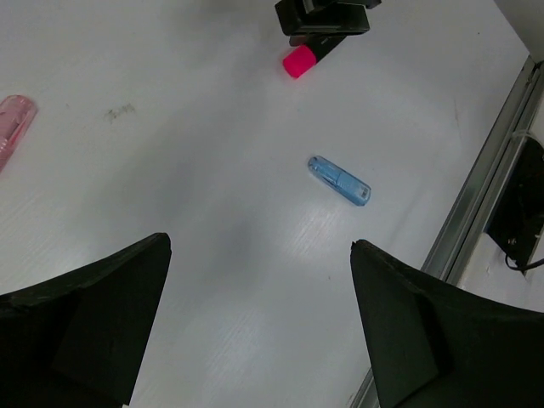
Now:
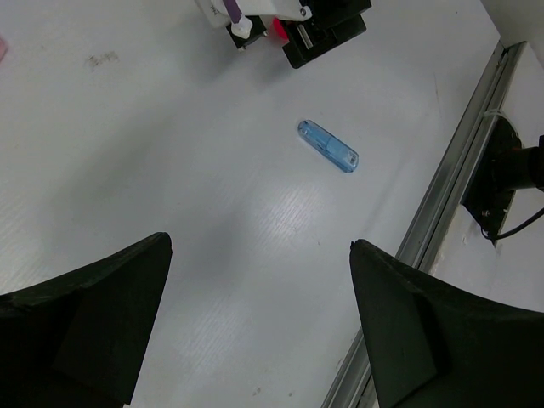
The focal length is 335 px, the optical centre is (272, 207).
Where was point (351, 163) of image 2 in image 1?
[362, 197]
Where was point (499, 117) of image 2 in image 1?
[528, 139]
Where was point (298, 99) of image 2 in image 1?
[309, 135]
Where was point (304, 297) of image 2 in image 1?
[314, 331]
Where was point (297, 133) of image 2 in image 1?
[308, 169]
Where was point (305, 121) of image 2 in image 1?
[315, 158]
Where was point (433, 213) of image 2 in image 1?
[453, 242]
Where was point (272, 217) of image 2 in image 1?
[282, 252]
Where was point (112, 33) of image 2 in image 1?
[129, 86]
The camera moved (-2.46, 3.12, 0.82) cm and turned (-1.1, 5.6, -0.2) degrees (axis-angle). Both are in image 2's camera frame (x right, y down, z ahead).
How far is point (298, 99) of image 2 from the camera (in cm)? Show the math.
Same point in image 1: (309, 135)
Lens distortion: small
With the camera's turn undone = (309, 135) rotated by (1.1, -5.6, 0.2) degrees = (276, 129)
Disparity in y = 129 - 99 = 30 px
Pixels from centre = 129 - 207 = -78 px
Depth = (focal length * move down - pixels from centre * move ahead) / disparity = (335 * 3.12 - (-78) * 0.82) / 30 = (1045.2 - (-63.96)) / 30 = 1109.16 / 30 = 37.0 cm
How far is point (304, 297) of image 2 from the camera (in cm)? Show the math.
Same point in image 1: (314, 331)
Lens distortion: small
With the camera's turn undone = (314, 331) rotated by (1.1, -5.6, 0.2) degrees = (280, 323)
Disparity in y = 323 - 297 = 26 px
Pixels from centre = 323 - 207 = 116 px
Depth = (focal length * move down - pixels from centre * move ahead) / disparity = (335 * 3.12 - 116 * 0.82) / 26 = (1045.2 - 95.12) / 26 = 950.08 / 26 = 36.5 cm
